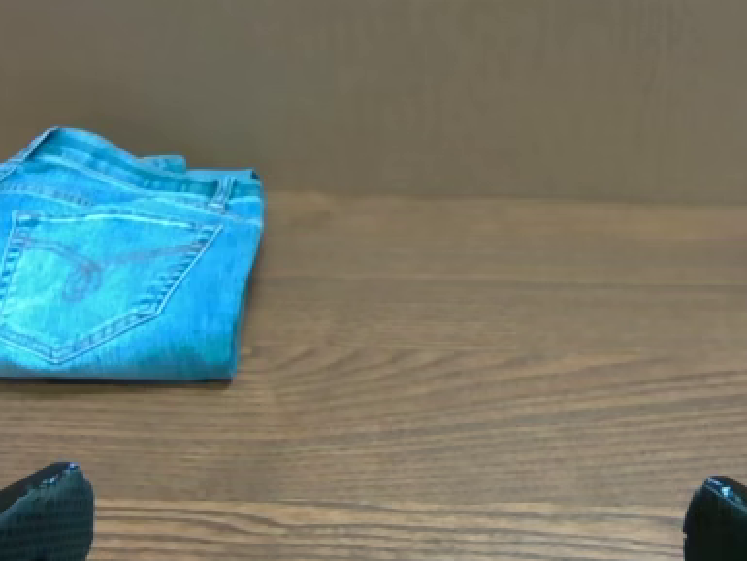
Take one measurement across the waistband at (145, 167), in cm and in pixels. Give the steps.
True size: about 19.6 cm
Opposite edges: (33, 140), (261, 195)
Size in pixels = sqrt((261 - 33)^2 + (195 - 140)^2) = 235 px
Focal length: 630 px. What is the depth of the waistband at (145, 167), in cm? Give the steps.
Distance from the camera = focal length * true size / size in pixels = 630 * 19.6 / 235 = 52.5 cm
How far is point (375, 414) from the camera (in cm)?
35.5
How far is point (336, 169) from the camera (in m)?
0.612
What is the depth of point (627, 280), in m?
0.489
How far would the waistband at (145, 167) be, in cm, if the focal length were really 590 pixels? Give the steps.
Distance from the camera = focal length * true size / size in pixels = 590 * 19.6 / 235 = 49.2 cm
